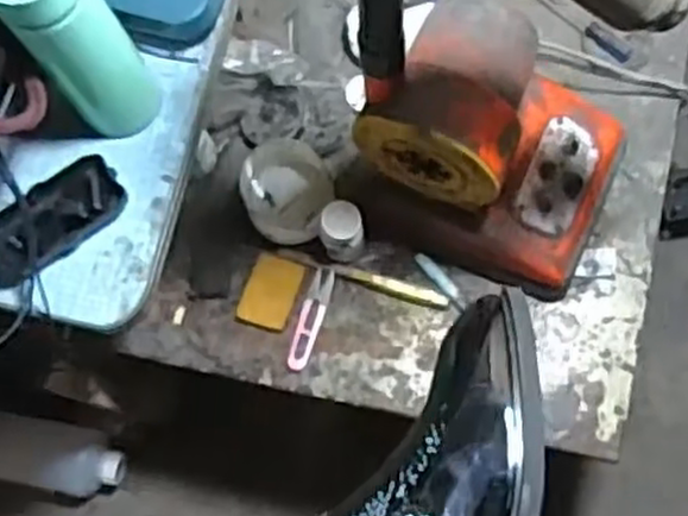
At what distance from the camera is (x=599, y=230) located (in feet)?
2.888

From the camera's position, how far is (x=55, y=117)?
2.395 feet

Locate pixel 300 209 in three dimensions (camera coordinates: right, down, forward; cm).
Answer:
(-4.4, -4.9, 91.8)

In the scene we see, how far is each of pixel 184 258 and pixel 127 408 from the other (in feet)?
1.317

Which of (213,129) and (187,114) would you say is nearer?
(187,114)

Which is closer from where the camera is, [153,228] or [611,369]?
[153,228]

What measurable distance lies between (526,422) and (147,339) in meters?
0.558

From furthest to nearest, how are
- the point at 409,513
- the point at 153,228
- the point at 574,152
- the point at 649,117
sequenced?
the point at 649,117 > the point at 574,152 > the point at 153,228 > the point at 409,513

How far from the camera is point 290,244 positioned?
34.77 inches

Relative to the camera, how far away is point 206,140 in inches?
36.21

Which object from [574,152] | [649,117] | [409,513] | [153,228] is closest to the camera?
[409,513]

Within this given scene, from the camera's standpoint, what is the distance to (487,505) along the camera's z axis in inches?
14.90

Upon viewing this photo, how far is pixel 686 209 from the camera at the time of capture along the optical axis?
45.69 inches

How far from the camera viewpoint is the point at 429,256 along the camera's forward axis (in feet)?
2.874

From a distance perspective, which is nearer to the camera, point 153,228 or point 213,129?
point 153,228

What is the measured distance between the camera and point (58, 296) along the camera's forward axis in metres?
0.698

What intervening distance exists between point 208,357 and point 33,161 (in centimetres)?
25.1

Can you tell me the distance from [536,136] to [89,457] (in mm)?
744

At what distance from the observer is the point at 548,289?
85.3cm

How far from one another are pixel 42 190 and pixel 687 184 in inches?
33.55

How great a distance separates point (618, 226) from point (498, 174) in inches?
9.11

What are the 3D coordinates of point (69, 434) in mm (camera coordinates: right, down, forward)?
(-367, 238, 1202)

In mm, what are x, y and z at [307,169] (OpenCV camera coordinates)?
(-36, -90, 908)
